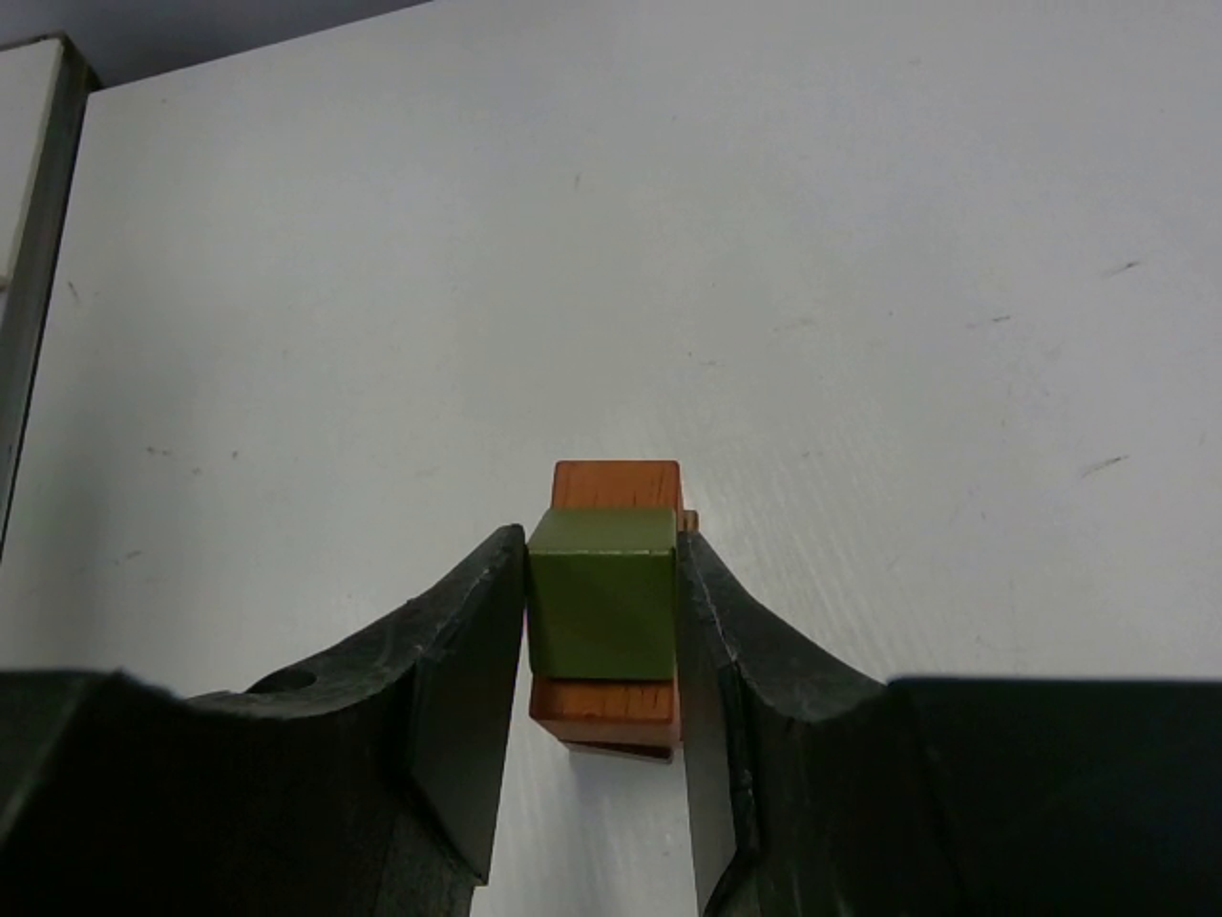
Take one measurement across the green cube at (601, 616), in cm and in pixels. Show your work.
True size ≈ 3.5 cm
Edges: (601, 509), (601, 677)
Apparent size = 677 − 509 = 168 px
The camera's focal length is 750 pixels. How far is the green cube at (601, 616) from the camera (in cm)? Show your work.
Distance from the camera = focal length × true size / apparent size = 750 × 3.5 / 168 = 15.6 cm
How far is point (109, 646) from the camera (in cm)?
25.0
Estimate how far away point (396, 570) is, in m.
0.252
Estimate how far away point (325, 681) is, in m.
0.075
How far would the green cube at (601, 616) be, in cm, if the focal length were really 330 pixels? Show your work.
Distance from the camera = focal length × true size / apparent size = 330 × 3.5 / 168 = 6.9 cm
